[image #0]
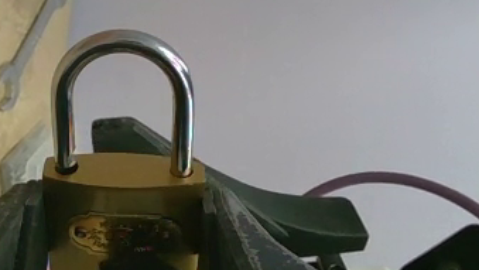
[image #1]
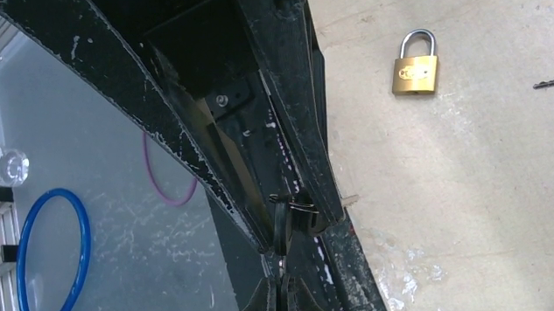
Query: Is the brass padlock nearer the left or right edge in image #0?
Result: left
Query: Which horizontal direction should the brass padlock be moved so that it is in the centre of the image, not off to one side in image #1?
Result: left
